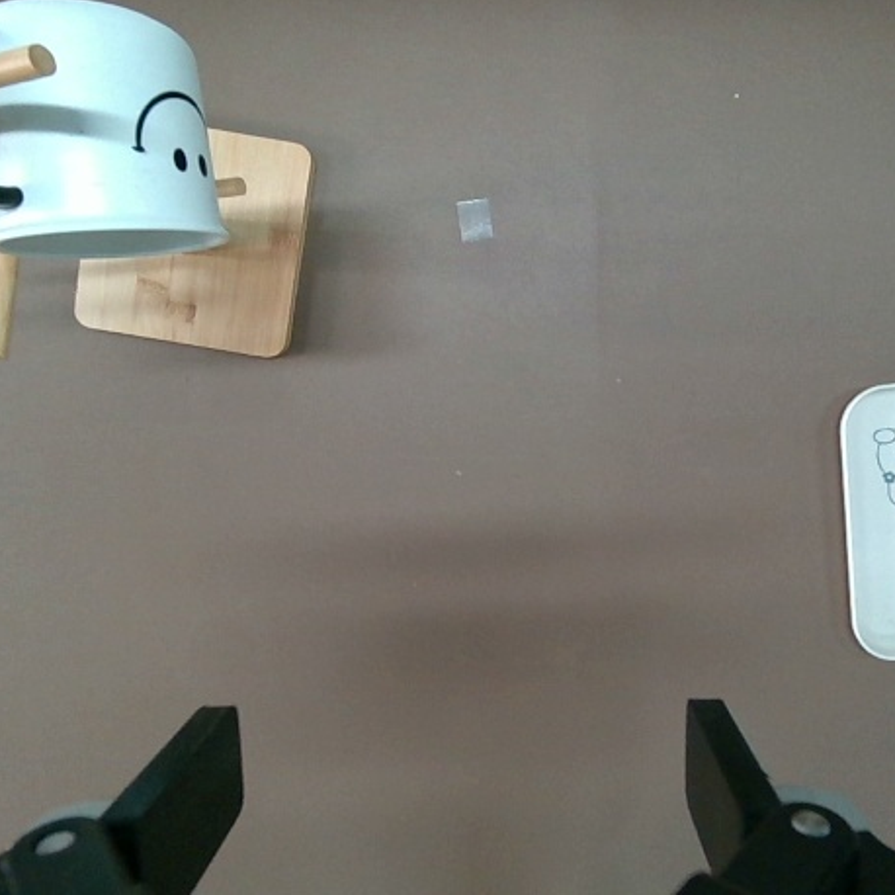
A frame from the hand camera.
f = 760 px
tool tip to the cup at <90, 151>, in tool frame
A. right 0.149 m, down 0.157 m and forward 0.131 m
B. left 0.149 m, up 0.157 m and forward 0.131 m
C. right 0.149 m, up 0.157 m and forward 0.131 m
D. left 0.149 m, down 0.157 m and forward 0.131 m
B
